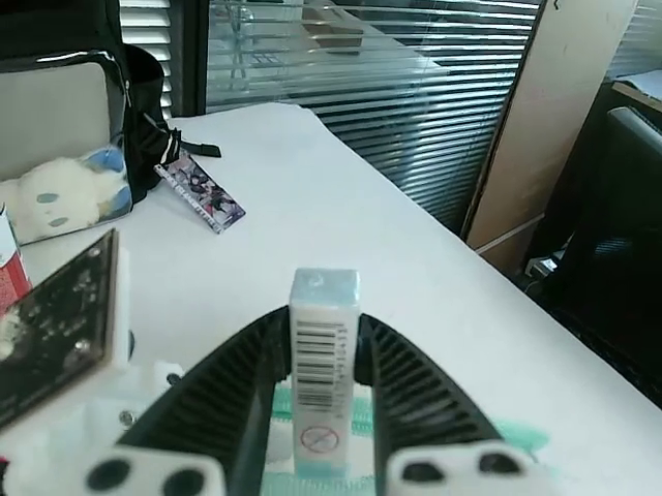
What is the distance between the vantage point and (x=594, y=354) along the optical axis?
504 mm

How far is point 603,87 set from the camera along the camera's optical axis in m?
1.40

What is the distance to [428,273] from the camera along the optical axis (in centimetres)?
54.3

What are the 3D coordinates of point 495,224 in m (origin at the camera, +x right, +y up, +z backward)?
(0.449, 0.069, -1.368)

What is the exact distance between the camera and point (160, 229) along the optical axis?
497 millimetres

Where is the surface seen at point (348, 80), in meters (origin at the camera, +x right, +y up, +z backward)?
(0.010, 0.319, -0.884)

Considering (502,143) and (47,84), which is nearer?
(47,84)

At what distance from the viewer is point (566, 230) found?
171.0 centimetres

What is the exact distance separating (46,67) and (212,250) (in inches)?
8.48

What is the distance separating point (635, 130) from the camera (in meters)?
0.48

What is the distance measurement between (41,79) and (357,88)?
63.8 cm

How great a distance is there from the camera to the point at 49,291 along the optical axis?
0.12 meters

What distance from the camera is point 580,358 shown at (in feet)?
1.63

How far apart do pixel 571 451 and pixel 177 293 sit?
0.38 meters

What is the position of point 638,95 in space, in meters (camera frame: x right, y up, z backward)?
(0.879, 0.454, -1.387)

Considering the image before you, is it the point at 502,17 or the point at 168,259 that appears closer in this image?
the point at 168,259

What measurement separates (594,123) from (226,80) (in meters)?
1.19

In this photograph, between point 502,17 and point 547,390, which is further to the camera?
point 502,17

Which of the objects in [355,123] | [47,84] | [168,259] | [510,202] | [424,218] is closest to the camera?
[47,84]

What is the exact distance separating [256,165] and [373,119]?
0.44m

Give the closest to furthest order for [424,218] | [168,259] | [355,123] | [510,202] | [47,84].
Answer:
[47,84], [168,259], [424,218], [355,123], [510,202]

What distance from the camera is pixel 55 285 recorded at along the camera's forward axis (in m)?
0.12

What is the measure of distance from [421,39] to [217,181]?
57.1cm
